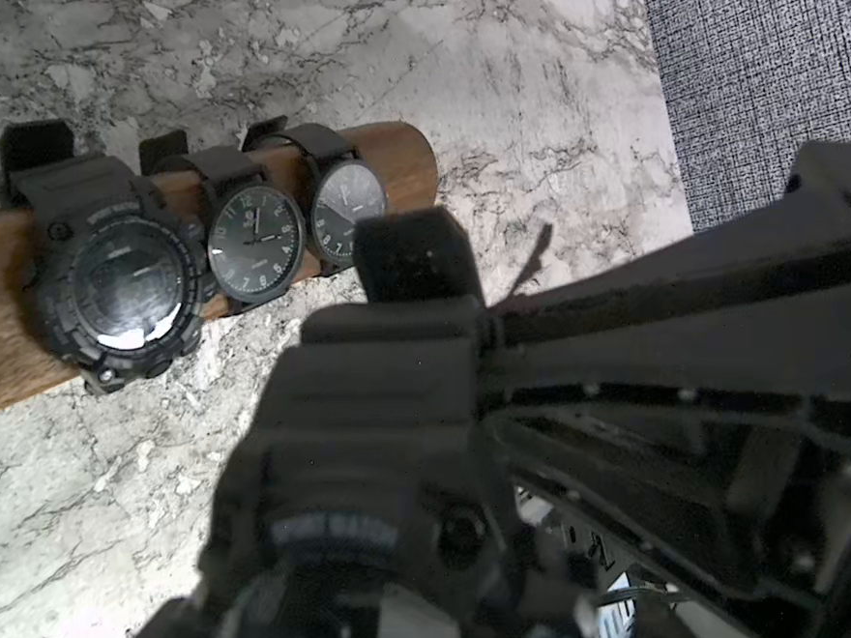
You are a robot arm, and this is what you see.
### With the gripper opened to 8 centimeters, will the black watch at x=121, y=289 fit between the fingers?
Yes

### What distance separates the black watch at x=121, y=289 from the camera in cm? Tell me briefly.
In camera coordinates, the black watch at x=121, y=289 has a depth of 18.4 centimeters.

